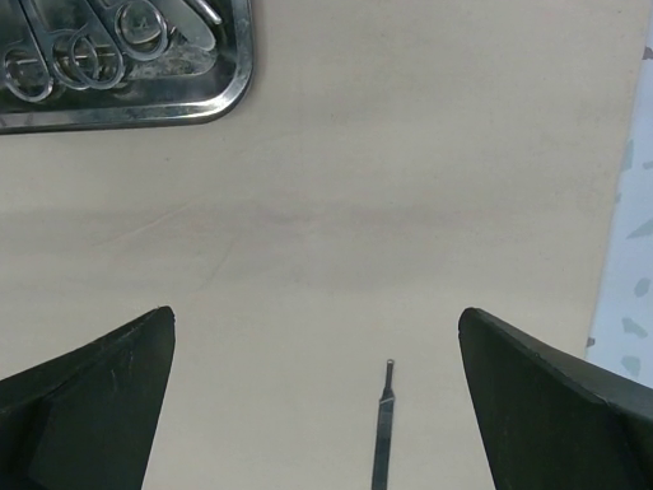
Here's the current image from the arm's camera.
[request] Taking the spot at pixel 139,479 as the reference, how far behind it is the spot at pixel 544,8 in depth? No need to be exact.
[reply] Roughly 0.10 m.
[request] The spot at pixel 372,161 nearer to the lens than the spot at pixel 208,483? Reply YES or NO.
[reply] YES.
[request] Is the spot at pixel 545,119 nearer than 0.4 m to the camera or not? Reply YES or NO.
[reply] YES.
